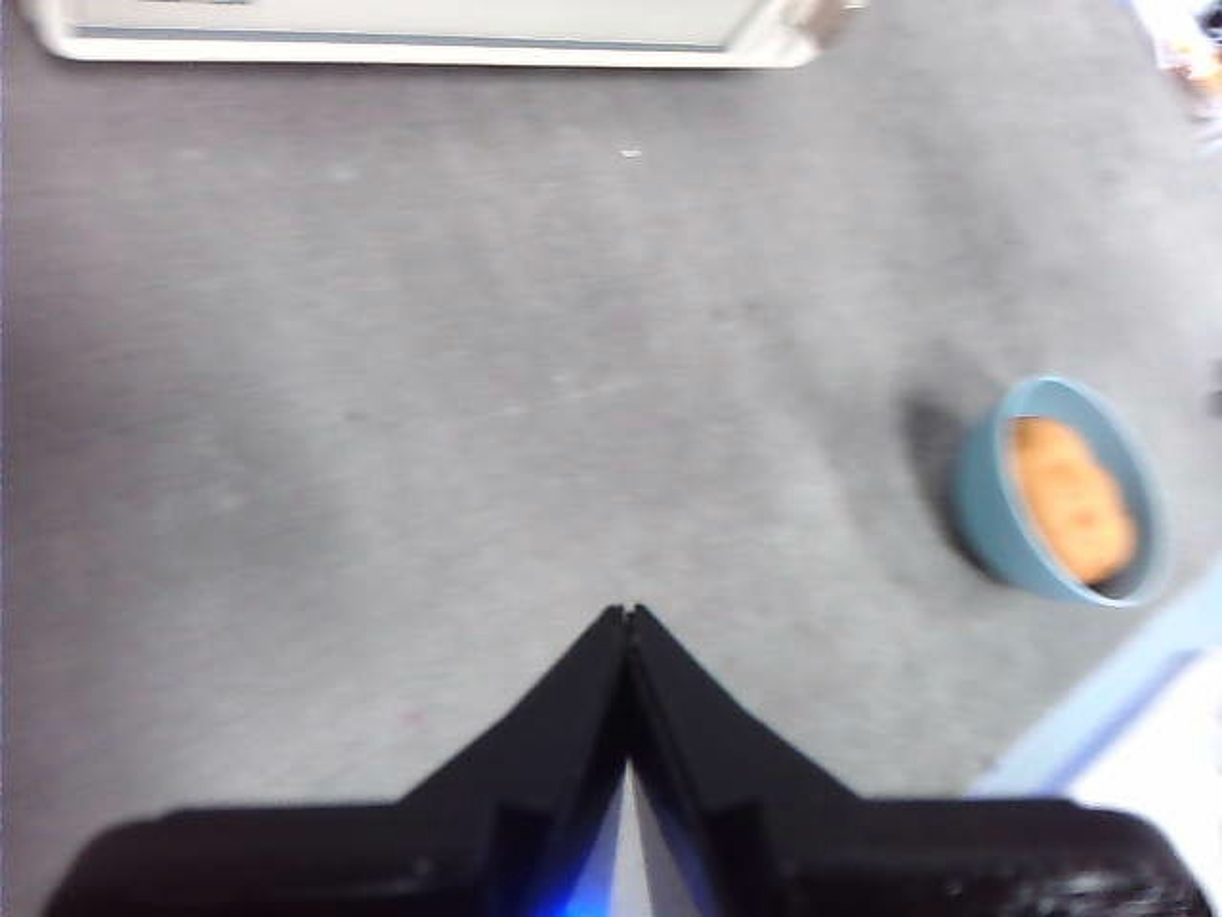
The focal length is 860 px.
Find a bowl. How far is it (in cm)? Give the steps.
Pixel: (995, 524)
Endpoints: (1059, 377), (1059, 598)
Size in pixels = 598 - 377 = 221 px
Actual size ~ 11.7 cm
Distance from the camera = focal length * actual size / size in pixels = 860 * 11.7 / 221 = 45.5 cm
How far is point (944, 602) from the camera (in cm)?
44.5
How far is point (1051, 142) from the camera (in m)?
0.66
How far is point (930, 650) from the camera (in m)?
0.43
